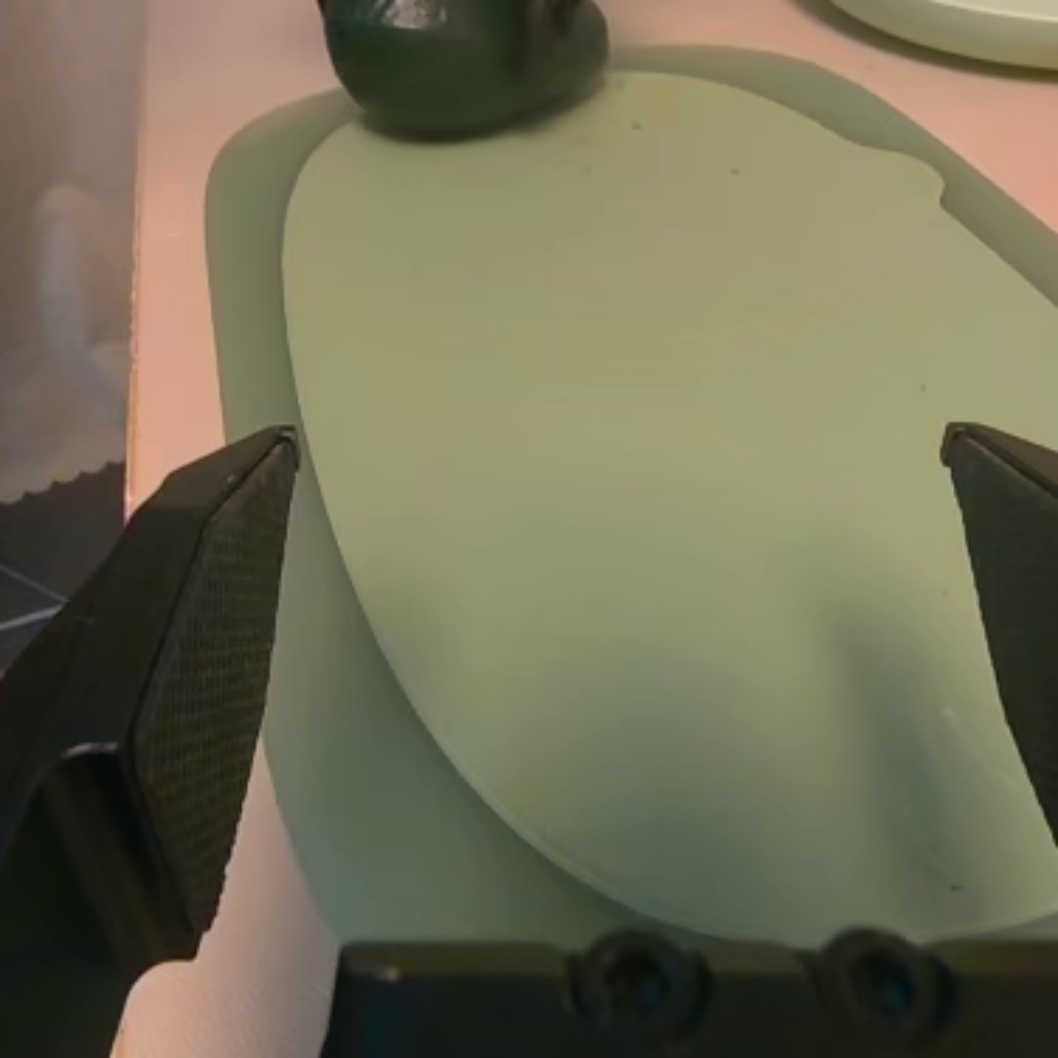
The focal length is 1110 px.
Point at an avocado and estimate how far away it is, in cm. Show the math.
Location: (423, 21)
Edge pixels: (327, 33), (606, 33)
Size in the image = 606 - 327 = 279 px
True size: about 8.2 cm
Depth = focal length * true size / size in the image = 1110 * 8.2 / 279 = 32.6 cm
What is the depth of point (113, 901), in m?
0.085
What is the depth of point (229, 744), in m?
0.103
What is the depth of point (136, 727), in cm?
8.1
